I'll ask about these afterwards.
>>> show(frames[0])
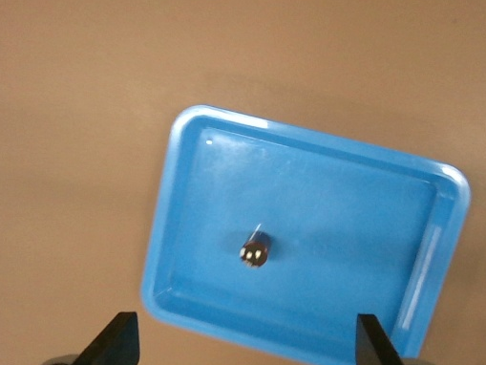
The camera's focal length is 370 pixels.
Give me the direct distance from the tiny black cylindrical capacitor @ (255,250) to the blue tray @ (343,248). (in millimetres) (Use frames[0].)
111 millimetres

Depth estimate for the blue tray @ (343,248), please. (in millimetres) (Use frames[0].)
431 millimetres

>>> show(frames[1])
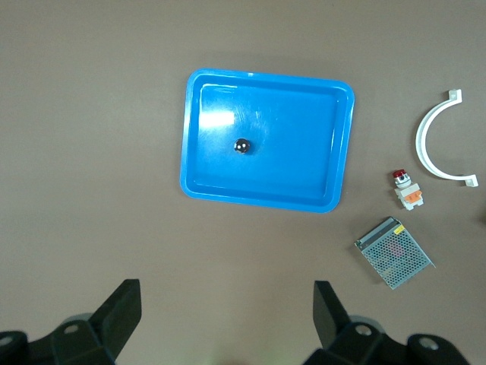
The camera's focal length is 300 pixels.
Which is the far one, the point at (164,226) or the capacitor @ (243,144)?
the point at (164,226)

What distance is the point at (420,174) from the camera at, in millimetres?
613 millimetres

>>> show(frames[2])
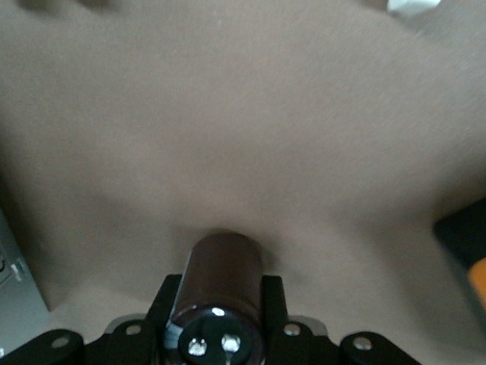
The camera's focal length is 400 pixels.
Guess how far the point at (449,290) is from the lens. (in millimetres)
162 millimetres

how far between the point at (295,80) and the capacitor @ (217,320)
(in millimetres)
81 millimetres

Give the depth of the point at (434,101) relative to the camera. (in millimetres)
138 millimetres

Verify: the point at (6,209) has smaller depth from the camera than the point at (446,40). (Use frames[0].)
no

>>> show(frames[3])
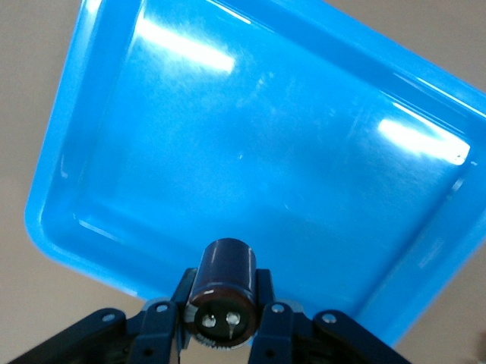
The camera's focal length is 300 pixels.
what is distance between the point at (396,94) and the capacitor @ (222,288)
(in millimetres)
194 millimetres

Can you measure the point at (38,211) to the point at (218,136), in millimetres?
156 millimetres

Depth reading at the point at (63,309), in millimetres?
299 millimetres

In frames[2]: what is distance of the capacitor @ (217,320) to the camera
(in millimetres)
119 millimetres

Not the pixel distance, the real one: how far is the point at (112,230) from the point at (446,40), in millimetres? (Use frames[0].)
450 millimetres

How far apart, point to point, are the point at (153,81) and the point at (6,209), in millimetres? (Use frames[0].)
259 millimetres

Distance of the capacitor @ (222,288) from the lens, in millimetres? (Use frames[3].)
120 millimetres

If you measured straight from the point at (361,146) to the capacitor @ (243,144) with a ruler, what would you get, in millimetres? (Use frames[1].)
249 millimetres

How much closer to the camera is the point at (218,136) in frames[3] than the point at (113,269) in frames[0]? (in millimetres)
246 millimetres

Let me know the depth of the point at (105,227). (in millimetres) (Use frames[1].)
673 millimetres

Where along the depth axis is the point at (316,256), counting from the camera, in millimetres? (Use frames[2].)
159 millimetres

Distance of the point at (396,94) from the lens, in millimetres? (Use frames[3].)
220 millimetres

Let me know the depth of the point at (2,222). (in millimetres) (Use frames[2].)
153 millimetres

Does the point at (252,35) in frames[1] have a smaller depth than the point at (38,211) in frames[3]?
no

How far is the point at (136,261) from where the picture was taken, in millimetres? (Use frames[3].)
263 millimetres

